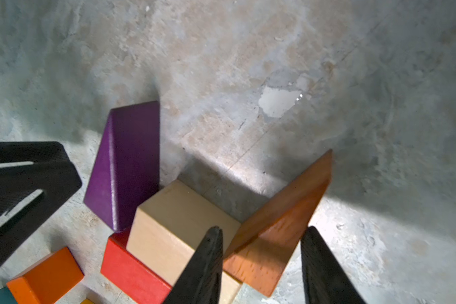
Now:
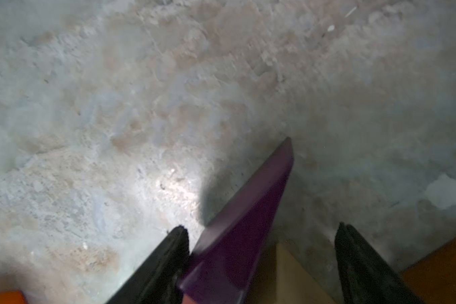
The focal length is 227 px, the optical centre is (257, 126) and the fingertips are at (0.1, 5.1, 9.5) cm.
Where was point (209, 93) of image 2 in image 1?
[104, 84]
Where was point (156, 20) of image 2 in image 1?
[65, 50]
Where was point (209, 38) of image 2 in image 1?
[91, 48]
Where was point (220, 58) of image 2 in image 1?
[100, 58]
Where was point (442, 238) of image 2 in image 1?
[289, 143]
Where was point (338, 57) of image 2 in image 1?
[159, 26]
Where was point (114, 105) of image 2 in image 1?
[66, 112]
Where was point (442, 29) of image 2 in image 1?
out of view
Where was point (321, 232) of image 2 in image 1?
[202, 163]
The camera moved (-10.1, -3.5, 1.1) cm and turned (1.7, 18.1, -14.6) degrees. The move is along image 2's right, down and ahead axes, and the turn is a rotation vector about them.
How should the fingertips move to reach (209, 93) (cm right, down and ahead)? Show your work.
Match in image 1: (104, 84)
Lens distortion: small
Without the rotation = (104, 84) rotated by (-1.7, -18.1, 14.6) degrees = (-8, 18)
Shift in x = -8 - 209 = -217 px
Pixels from centre = -8 - 257 = -265 px
Depth = (focal length * move right - pixels from centre * move ahead) / shift = (227 * (-10.1) - (-265) * 1.1) / (-217) = (-2292.7 - (-291.5)) / (-217) = -2001.2 / (-217) = 9.2 cm
Right of the camera = (x - centre x) * depth / focal length = (209 - 257) * 9.2 / 227 = -1.9 cm
Down from the camera = (y - centre y) * depth / focal length = (93 - 126) * 9.2 / 227 = -1.3 cm
From the fingertips = (right, down, depth) - fingertips = (-1.9, -1.3, 9.2) - (0.1, 5.1, 9.5) = (-2.0, -6.4, -0.3) cm
Between the fingers? no
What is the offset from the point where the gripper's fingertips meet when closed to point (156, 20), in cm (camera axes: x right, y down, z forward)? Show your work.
Match in image 1: (65, 50)
Lens distortion: small
Without the rotation = (65, 50) rotated by (-1.7, -18.1, 14.6) degrees = (-62, -48)
Shift in x = -62 - 156 = -218 px
Pixels from centre = -62 - 257 = -319 px
Depth = (focal length * move right - pixels from centre * move ahead) / shift = (227 * (-10.1) - (-319) * 1.1) / (-218) = (-2292.7 - (-350.9)) / (-218) = -1941.8 / (-218) = 8.9 cm
Right of the camera ~ -4.0 cm
Down from the camera ~ -3.9 cm
From the fingertips = (right, down, depth) - fingertips = (-4.0, -3.9, 8.9) - (0.1, 5.1, 9.5) = (-4.1, -9.0, -0.6) cm
Between the fingers? no
